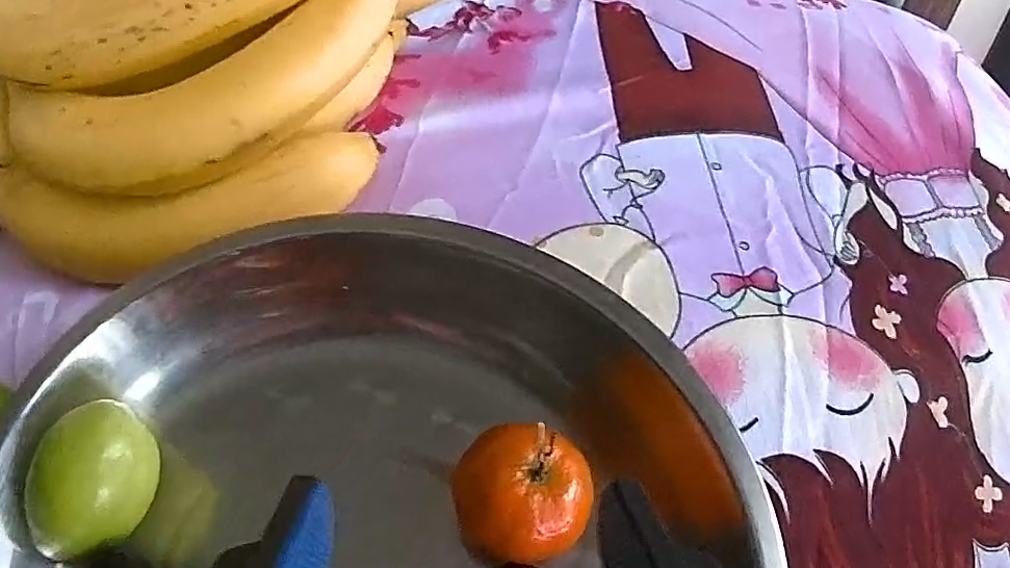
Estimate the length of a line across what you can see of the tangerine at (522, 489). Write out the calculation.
True size ≈ 3.8 cm
Opposite edges: (522, 422), (522, 564)
Size in pixels = 564 - 422 = 142 px
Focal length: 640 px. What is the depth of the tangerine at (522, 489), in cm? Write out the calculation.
Depth = focal length * true size / size in pixels = 640 * 3.8 / 142 = 17.1 cm
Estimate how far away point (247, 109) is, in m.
0.202
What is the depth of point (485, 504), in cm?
15.9
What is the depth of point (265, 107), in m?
0.204
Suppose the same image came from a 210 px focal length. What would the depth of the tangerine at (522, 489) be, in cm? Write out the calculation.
Depth = focal length * true size / size in pixels = 210 * 3.8 / 142 = 5.6 cm
